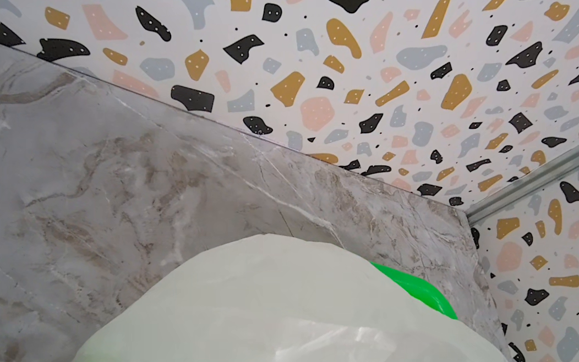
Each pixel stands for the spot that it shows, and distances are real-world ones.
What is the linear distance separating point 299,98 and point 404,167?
0.874 feet

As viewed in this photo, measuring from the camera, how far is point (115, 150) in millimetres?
418

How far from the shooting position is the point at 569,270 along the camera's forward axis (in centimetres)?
68.6

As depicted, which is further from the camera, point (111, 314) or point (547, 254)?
point (547, 254)

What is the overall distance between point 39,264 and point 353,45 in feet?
1.349

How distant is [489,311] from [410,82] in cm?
44.1

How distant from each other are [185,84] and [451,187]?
556 millimetres

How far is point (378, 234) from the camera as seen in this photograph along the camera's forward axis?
23.93 inches

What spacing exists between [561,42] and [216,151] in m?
0.478

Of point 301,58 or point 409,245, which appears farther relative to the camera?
point 409,245

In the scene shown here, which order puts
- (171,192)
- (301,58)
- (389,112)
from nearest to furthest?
(171,192)
(301,58)
(389,112)

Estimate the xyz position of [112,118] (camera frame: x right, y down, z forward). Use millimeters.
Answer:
(-200, -62, 438)

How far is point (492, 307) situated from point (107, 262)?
69.7cm

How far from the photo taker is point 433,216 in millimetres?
739

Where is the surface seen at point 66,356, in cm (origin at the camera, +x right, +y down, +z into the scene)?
(-18.5, 13.6, 29.0)

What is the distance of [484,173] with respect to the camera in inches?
29.53

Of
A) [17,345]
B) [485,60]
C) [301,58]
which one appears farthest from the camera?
[485,60]

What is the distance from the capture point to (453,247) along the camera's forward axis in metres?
0.724

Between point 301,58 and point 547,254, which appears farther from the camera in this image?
point 547,254

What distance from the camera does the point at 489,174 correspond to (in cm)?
75.3

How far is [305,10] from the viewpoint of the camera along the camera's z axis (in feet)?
1.483

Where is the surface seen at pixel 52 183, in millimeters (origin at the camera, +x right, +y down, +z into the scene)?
(-227, 5, 361)

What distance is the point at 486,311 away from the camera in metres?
0.683
